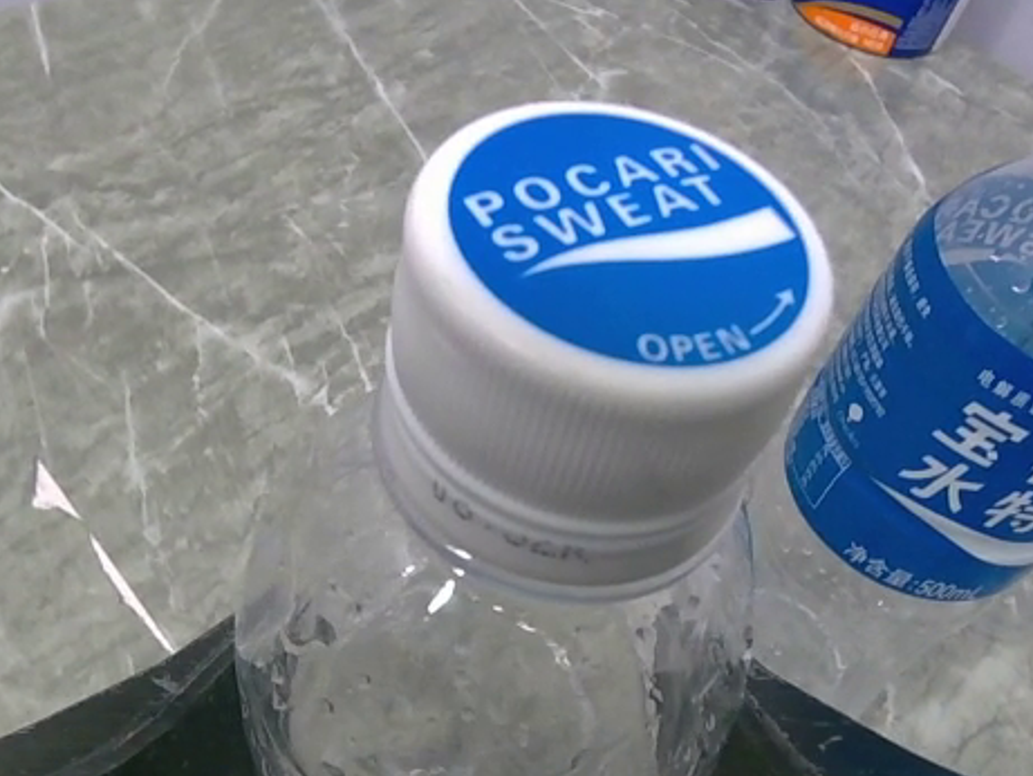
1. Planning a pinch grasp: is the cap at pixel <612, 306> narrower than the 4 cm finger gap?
yep
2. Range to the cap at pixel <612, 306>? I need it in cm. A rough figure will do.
approximately 6 cm
